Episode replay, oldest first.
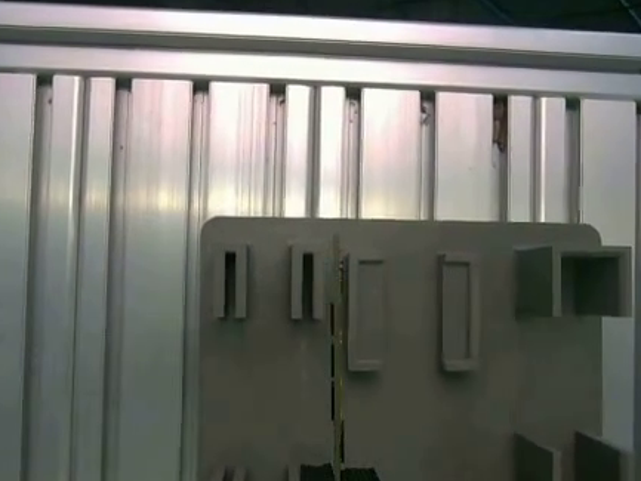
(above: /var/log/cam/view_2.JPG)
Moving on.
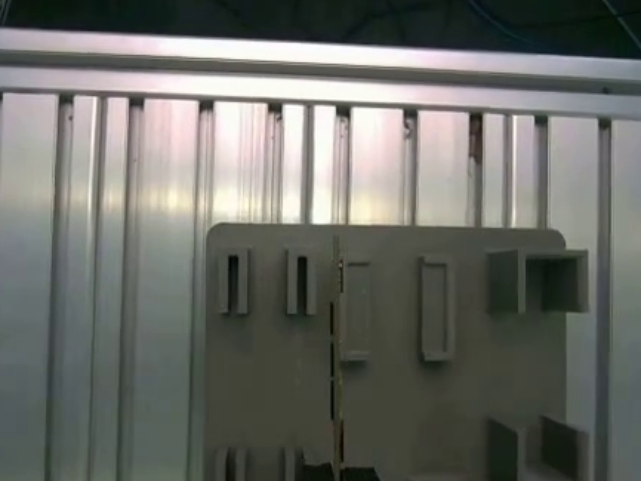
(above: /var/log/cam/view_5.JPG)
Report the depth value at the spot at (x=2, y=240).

32.3 cm.

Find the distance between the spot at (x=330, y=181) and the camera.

34.4 cm.

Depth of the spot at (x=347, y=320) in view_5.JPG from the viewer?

32.1 cm.

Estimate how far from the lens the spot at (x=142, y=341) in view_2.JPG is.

29.3 cm.

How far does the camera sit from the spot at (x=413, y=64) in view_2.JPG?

31.6 cm.

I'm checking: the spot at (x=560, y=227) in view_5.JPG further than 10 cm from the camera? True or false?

True.

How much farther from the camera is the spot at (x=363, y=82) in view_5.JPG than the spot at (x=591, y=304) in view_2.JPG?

5.3 cm.

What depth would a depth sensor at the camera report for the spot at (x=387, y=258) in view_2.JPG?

29.7 cm.

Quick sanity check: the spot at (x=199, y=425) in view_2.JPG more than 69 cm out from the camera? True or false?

False.

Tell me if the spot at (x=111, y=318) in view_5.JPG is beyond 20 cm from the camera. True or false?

True.

